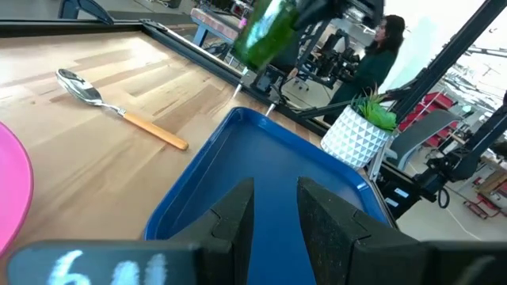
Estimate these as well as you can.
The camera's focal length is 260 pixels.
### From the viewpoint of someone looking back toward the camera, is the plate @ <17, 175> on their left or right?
right

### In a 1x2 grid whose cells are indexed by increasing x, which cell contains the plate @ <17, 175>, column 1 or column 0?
column 0

